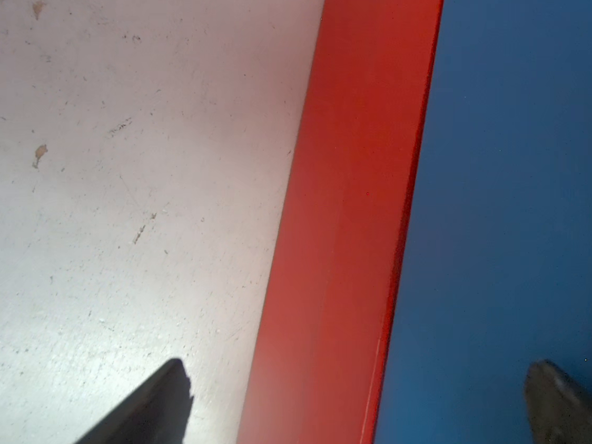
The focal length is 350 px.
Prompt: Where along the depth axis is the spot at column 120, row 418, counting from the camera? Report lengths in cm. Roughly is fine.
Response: 8cm or so.

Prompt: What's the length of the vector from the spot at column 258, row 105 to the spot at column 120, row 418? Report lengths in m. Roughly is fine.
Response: I get 0.18m.

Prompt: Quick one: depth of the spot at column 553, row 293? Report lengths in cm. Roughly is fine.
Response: The spot at column 553, row 293 sits about 8cm away.

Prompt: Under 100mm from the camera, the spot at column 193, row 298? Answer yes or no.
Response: No

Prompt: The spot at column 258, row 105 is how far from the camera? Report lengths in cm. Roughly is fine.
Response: Approximately 23cm.

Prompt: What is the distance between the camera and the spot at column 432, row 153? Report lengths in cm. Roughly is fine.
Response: It's 12cm away.

